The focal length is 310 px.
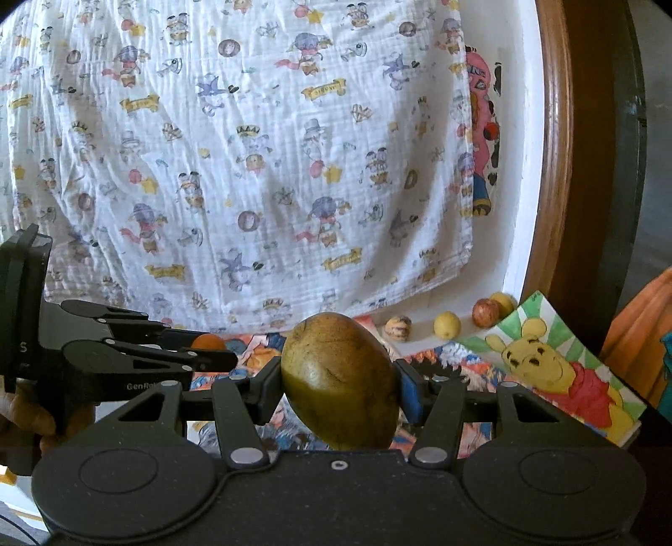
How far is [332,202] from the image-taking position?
1.651 feet

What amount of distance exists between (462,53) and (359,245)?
44.6 cm

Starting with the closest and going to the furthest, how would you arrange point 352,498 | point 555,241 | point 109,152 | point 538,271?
point 352,498
point 109,152
point 555,241
point 538,271

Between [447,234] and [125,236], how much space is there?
1.971ft

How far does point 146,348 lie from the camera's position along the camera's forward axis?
0.19 metres

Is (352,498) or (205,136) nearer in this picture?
(352,498)

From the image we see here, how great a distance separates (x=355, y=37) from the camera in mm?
402

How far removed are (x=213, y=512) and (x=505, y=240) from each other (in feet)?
2.56

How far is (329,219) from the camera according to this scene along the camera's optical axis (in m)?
0.51

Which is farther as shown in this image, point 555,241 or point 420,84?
point 555,241

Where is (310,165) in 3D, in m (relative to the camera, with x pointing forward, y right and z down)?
(0.472, -0.046, -0.198)

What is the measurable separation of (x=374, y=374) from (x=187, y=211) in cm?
45.5

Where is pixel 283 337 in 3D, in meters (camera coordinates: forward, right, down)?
(0.603, -0.109, 0.093)

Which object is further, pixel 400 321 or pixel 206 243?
pixel 400 321

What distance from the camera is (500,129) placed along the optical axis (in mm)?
554

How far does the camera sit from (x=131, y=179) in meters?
0.41

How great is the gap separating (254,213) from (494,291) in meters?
0.60

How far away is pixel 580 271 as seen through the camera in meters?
0.60

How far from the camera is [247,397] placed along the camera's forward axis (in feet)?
0.32

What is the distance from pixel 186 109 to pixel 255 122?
4.64 inches

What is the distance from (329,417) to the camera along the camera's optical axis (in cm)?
11.1

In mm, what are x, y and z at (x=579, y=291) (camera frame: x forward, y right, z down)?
(631, 612, 3)

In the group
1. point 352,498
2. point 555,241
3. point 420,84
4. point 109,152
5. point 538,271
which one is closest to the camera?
point 352,498
